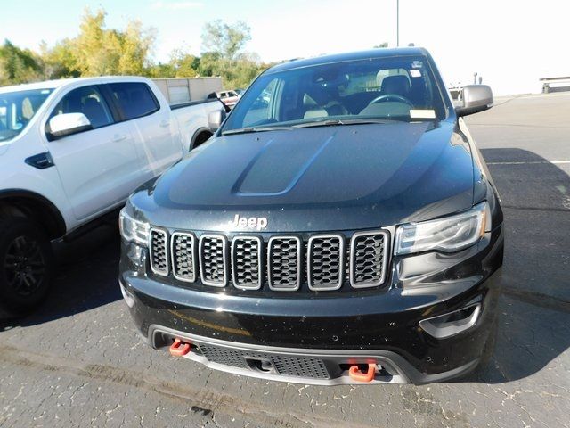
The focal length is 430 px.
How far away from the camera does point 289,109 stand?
336 centimetres

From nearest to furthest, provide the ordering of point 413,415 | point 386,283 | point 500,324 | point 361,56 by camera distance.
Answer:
point 386,283, point 413,415, point 500,324, point 361,56

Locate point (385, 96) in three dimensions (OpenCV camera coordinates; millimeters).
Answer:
(732, -856, 3164)

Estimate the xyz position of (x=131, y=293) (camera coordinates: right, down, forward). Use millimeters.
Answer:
(-791, 410, 2229)

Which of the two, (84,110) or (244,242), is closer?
(244,242)

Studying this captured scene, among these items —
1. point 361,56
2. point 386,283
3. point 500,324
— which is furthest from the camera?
point 361,56

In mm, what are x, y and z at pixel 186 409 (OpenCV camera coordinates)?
(-525, 1044, 2312)

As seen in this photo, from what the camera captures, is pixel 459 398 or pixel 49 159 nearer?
pixel 459 398

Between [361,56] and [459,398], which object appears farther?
[361,56]

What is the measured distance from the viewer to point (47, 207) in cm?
372

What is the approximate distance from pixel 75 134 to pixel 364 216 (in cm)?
337

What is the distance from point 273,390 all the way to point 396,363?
877 mm

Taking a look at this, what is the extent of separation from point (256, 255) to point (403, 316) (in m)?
0.66

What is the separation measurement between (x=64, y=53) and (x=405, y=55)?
64216 mm

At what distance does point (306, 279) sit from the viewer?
183cm

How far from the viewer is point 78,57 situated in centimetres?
4528

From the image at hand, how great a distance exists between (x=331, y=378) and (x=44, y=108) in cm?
359

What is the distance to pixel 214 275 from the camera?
1974 mm

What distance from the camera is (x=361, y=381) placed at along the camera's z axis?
1841mm

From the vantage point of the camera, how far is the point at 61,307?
3.56m

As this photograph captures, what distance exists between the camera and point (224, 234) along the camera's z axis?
1.90 m

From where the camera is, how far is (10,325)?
11.0 feet

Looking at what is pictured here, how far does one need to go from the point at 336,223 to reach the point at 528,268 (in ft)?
8.00
